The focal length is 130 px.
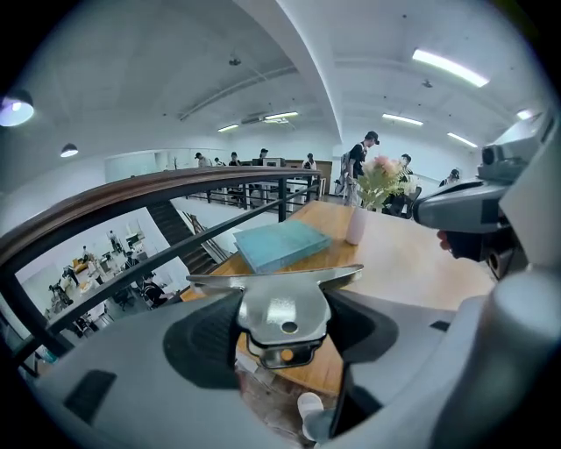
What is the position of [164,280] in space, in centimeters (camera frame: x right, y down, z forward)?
(-297.3, 139.5, 257.1)

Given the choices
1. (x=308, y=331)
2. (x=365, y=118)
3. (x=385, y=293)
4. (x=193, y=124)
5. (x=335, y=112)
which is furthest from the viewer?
(x=193, y=124)

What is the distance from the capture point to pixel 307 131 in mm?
4189

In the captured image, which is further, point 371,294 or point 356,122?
point 356,122

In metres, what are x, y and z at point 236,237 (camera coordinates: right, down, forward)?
(-0.127, 0.033, 0.361)

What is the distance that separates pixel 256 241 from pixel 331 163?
494.7 centimetres

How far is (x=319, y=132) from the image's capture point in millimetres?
4089

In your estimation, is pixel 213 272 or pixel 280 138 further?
pixel 280 138

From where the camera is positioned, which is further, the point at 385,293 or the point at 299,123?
the point at 299,123

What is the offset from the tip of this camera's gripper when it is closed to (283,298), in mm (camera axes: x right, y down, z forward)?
(-6, 6, -11)

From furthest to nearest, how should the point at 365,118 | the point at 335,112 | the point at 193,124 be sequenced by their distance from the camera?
the point at 193,124, the point at 365,118, the point at 335,112

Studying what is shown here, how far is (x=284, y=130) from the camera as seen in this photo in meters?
4.38

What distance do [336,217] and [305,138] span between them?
4.87 meters

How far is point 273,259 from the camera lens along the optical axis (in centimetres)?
28.6

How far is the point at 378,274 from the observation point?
0.919 feet

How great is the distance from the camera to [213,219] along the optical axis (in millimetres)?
3538

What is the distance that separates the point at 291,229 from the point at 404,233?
1.915 ft

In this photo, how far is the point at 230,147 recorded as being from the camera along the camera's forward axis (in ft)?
17.45

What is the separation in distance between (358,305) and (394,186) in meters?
0.41

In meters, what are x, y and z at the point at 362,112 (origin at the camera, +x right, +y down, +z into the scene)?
(2.589, -3.610, 3.062)

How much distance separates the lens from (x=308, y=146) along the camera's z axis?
4.38 metres

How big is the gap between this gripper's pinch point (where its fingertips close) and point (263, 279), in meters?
0.03

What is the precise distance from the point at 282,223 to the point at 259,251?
181mm

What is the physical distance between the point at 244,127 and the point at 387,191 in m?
6.21

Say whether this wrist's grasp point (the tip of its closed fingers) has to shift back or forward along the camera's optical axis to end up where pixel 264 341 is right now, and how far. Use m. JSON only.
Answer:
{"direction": "back", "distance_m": 0.039}

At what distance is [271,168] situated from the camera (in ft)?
2.32

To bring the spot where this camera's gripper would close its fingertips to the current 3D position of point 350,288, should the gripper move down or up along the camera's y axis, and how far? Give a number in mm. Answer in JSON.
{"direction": "down", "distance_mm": 82}
